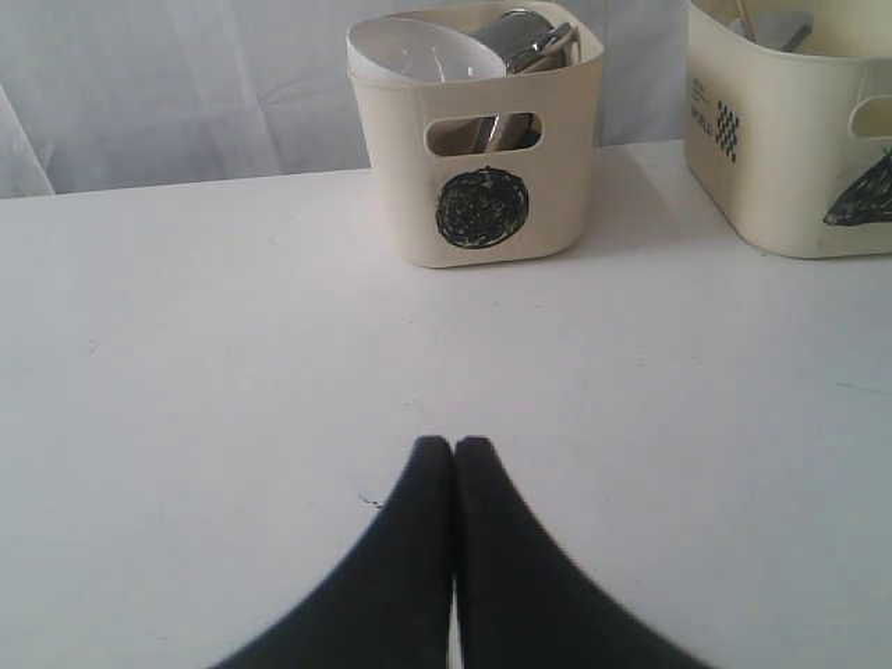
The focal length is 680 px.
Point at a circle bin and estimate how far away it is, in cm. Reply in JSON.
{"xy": [503, 205], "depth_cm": 48.7}
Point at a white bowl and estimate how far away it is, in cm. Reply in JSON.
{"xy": [392, 49], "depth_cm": 49.9}
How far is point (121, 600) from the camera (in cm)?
30.4
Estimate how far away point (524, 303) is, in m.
0.478
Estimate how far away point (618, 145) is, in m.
0.700
